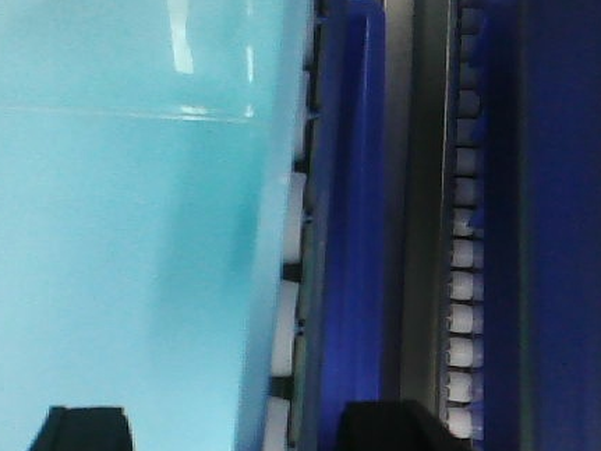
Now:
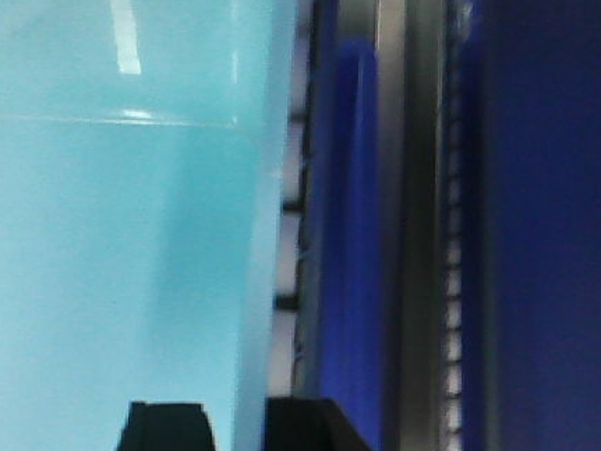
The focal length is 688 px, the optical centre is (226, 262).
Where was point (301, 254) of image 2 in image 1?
[306, 217]
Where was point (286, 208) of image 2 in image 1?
[293, 169]
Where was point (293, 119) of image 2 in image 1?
[301, 69]
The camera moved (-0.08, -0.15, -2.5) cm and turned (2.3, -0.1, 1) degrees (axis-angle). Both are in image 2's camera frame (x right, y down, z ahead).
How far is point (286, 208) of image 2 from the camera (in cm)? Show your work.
Same point in image 1: (293, 169)
Lens distortion: small
With the camera's turn undone = (293, 169) rotated by (-2.3, 0.1, -1) degrees = (293, 196)
Disparity in y = 196 − 208 = -12 px
Pixels from centre = 196 − 262 = -66 px
Depth = (focal length × move down − pixels from centre × move ahead) ÷ disparity = (688 × (-0.15) − (-66) × (-2.5)) ÷ (-12) = (-103.2 − 165) ÷ (-12) = -268.2 ÷ (-12) = 22.3 cm
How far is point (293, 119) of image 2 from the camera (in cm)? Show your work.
Same point in image 1: (301, 69)
Lens distortion: small
With the camera's turn undone = (301, 69) rotated by (-2.3, 0.1, -1) degrees = (298, 97)
Disparity in y = 97 − 119 = -22 px
Pixels from centre = 97 − 262 = -165 px
Depth = (focal length × move down − pixels from centre × move ahead) ÷ disparity = (688 × (-0.15) − (-165) × (-2.5)) ÷ (-22) = (-103.2 − 412.5) ÷ (-22) = -515.7 ÷ (-22) = 23.4 cm
